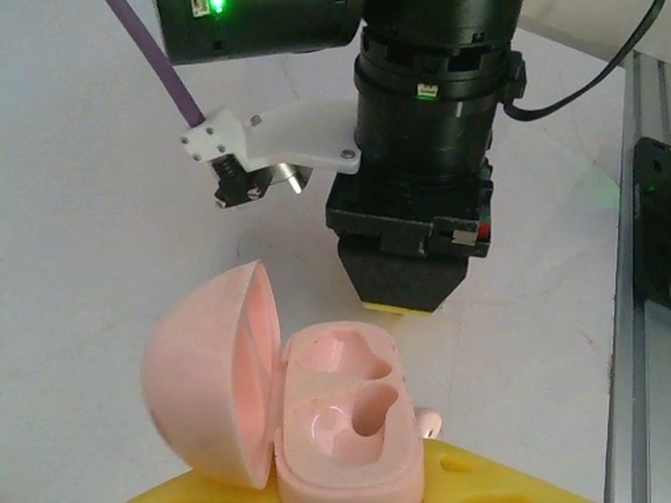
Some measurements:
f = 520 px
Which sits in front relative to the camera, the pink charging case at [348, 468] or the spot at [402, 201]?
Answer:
The pink charging case at [348, 468] is closer.
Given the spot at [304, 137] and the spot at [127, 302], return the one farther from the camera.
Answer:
I'd go with the spot at [127, 302].
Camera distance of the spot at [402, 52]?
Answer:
Estimated at 181 mm.
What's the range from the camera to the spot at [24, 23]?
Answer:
Maybe 411 mm.
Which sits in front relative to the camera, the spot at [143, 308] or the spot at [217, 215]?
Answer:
The spot at [143, 308], it seems.
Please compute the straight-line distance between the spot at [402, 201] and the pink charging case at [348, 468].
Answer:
Roughly 151 mm.
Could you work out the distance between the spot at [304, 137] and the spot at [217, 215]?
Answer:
I get 109 mm.
